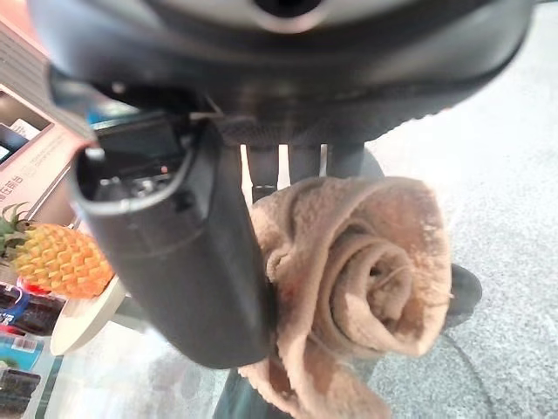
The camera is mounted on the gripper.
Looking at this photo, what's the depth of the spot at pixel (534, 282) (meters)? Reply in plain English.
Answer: From the viewpoint of this photo, the spot at pixel (534, 282) is 0.369 m away.
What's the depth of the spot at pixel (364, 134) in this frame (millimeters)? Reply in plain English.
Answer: The estimated depth of the spot at pixel (364, 134) from the camera is 76 mm.
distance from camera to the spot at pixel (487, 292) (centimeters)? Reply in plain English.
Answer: From where the picture was taken, the spot at pixel (487, 292) is about 39.6 cm away.
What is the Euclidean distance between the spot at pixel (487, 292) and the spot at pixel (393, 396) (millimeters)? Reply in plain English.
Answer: The straight-line distance between the spot at pixel (487, 292) and the spot at pixel (393, 396) is 212 mm.
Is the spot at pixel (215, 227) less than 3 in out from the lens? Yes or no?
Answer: Yes.
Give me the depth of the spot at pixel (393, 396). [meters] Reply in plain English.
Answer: The spot at pixel (393, 396) appears at a camera distance of 0.396 m.
